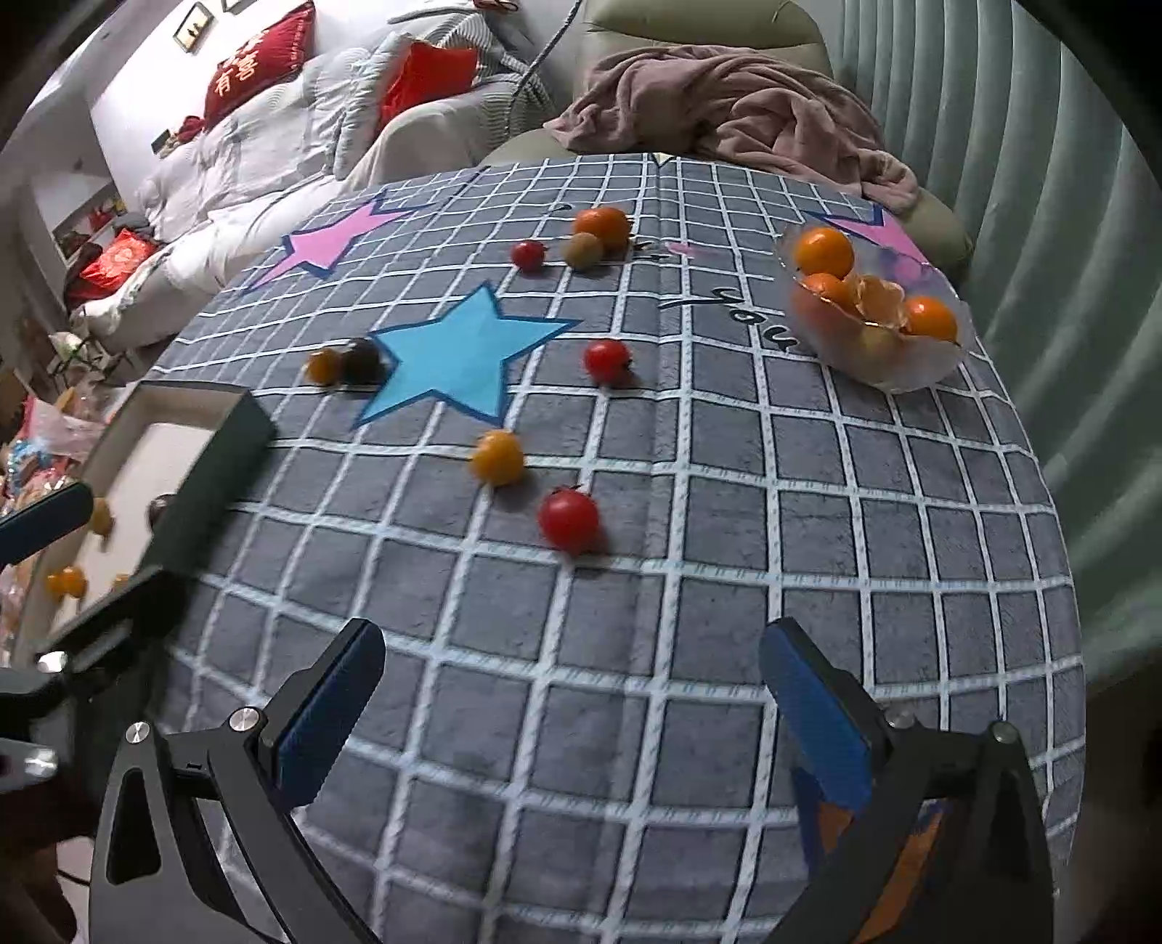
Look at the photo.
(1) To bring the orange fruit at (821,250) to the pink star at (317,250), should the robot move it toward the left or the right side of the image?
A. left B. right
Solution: A. left
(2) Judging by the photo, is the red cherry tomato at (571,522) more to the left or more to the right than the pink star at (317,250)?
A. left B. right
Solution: B. right
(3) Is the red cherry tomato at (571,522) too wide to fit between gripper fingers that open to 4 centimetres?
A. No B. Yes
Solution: A. No
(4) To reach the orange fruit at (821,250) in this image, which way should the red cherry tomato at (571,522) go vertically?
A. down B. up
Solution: B. up
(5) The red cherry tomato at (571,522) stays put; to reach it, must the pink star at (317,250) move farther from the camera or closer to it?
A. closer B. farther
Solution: A. closer
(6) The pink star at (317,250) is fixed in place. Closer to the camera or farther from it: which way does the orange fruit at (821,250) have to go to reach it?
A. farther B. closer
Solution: A. farther
